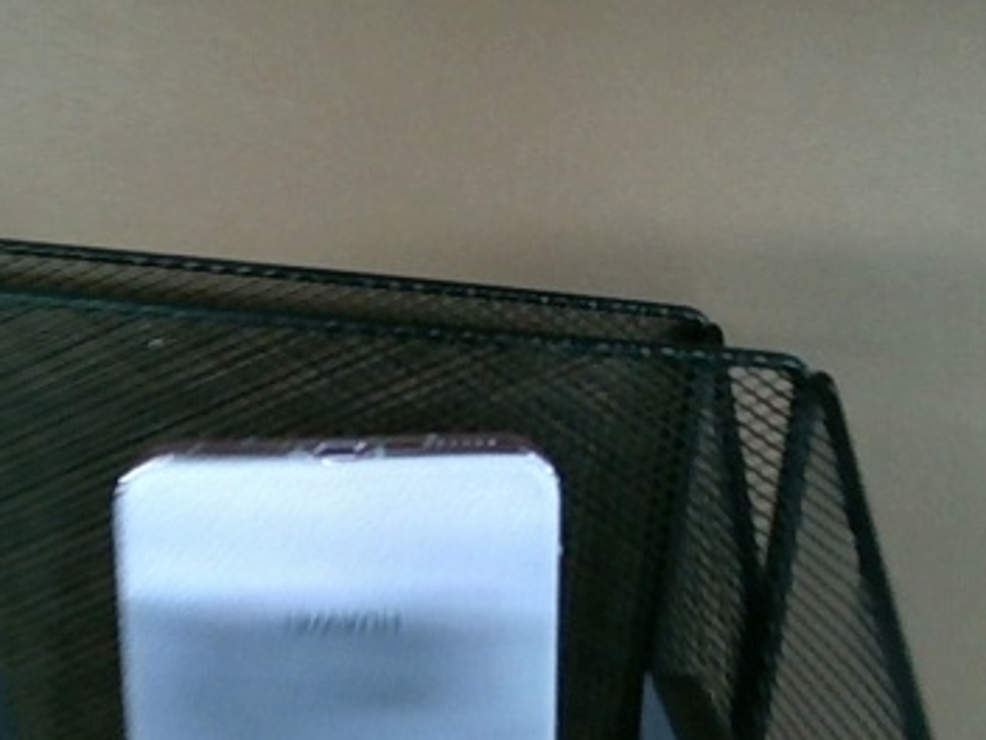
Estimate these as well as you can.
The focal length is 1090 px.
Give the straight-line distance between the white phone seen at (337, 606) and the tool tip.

0.8in

